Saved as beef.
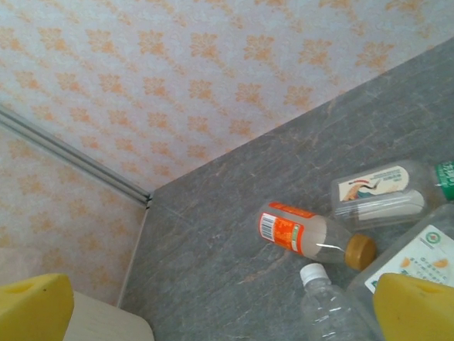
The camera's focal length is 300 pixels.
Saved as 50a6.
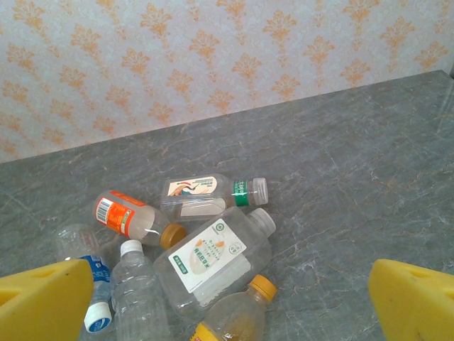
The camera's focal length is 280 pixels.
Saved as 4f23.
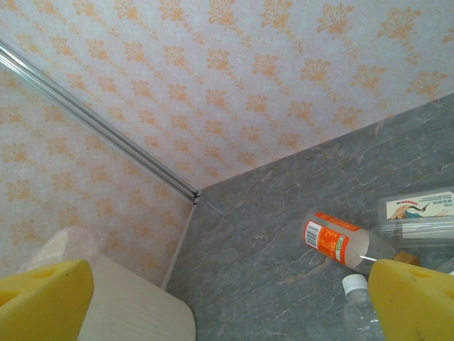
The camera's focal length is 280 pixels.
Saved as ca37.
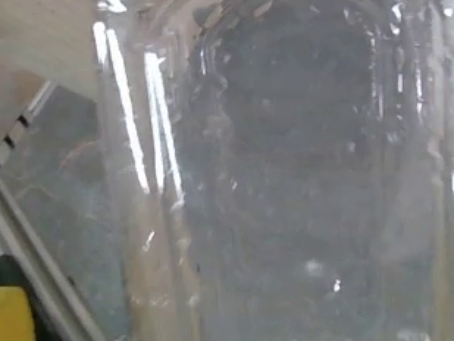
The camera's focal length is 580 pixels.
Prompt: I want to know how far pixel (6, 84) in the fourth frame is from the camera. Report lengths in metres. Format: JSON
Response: {"answer_m": 0.730}

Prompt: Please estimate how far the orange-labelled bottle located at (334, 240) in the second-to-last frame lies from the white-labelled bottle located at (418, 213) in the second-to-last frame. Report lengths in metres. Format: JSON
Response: {"answer_m": 0.110}

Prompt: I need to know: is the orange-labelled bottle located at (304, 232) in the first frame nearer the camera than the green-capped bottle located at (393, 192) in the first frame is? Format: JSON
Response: {"answer": false}

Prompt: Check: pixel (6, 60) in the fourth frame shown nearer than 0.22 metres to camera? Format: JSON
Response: {"answer": false}

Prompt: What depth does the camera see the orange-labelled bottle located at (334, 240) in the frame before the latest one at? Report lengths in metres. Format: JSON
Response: {"answer_m": 0.390}

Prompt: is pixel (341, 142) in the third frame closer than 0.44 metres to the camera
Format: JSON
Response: {"answer": false}

